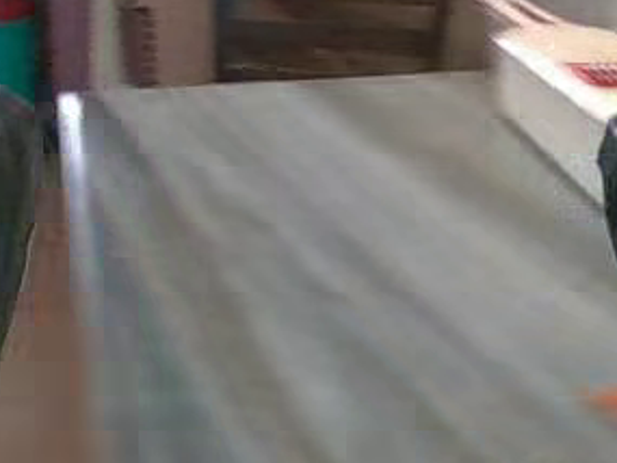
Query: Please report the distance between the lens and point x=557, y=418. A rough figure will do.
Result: I'd say 13 inches.
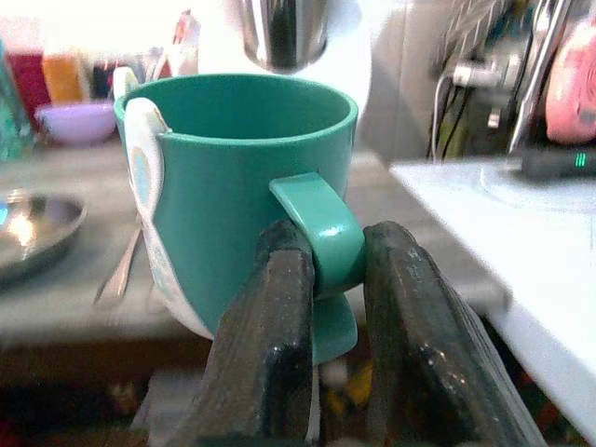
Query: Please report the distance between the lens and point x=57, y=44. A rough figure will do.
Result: I'd say 33 inches.
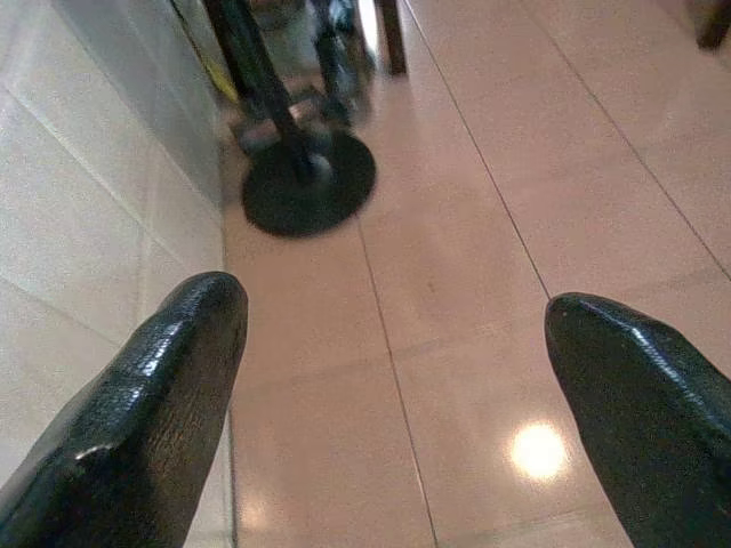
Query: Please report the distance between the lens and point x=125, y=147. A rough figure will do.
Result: I'd say 25 inches.
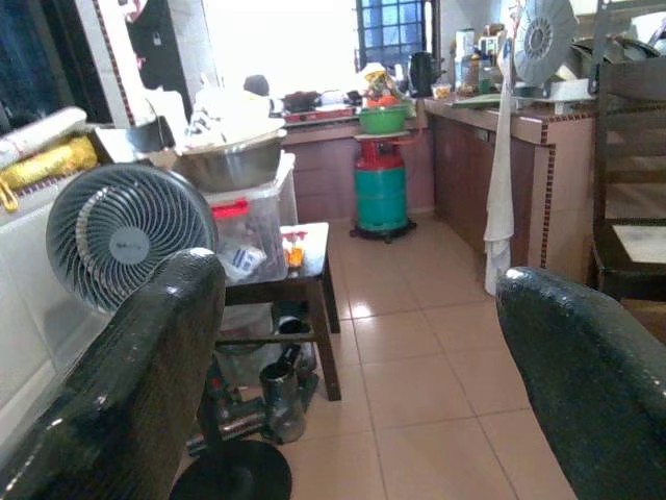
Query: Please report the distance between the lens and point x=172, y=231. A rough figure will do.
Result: I'd say 27 inches.
